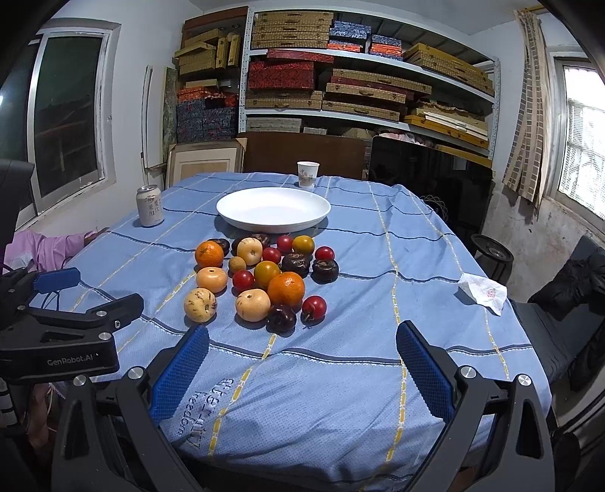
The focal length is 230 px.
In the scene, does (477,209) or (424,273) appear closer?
(424,273)

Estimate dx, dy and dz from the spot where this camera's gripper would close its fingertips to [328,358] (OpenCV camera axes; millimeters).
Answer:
(24, 69, 98)

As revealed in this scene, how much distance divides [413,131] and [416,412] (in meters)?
1.690

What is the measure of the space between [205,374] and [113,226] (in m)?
0.503

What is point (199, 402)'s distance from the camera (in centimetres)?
16.5

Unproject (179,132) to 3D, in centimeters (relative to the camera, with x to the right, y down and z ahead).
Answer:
(-103.3, -103.7, 152.4)

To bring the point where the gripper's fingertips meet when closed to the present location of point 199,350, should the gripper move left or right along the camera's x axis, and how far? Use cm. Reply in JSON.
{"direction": "left", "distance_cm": 5.2}

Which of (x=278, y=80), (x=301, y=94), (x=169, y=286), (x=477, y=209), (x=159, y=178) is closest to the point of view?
(x=169, y=286)

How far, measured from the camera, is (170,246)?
1.306ft

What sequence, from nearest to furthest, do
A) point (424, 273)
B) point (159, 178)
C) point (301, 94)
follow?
point (424, 273) → point (301, 94) → point (159, 178)

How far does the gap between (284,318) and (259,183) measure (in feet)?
2.089

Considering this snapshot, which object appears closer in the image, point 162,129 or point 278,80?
point 278,80

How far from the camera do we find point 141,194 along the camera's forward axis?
421 millimetres

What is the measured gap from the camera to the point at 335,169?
4.917ft

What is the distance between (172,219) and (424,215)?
69.1cm

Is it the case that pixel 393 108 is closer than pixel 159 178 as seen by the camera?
Yes

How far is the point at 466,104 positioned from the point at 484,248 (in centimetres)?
123.9

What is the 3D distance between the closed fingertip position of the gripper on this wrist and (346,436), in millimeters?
115

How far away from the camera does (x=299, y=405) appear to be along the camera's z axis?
174 mm

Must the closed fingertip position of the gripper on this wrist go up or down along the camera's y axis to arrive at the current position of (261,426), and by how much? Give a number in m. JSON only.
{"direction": "down", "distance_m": 0.101}

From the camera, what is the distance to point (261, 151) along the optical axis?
148.8 centimetres

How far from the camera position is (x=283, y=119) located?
4.673 ft

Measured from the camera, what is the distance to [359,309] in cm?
28.7

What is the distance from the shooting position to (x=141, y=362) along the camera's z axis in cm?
18.6

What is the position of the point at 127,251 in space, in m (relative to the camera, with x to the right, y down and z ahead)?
(-0.353, -0.014, 0.369)

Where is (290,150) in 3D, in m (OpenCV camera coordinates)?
(-0.093, -0.732, 1.475)

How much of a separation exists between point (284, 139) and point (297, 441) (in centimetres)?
162.3
